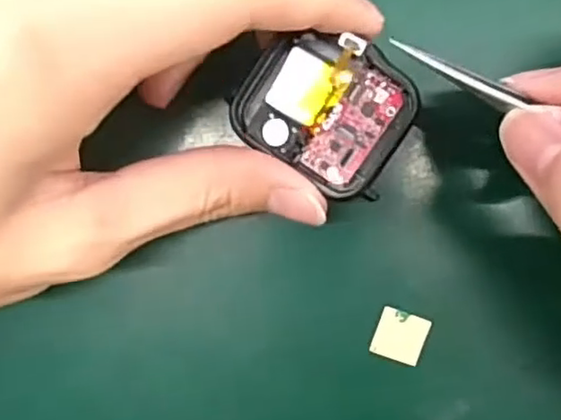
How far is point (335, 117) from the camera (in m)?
0.165
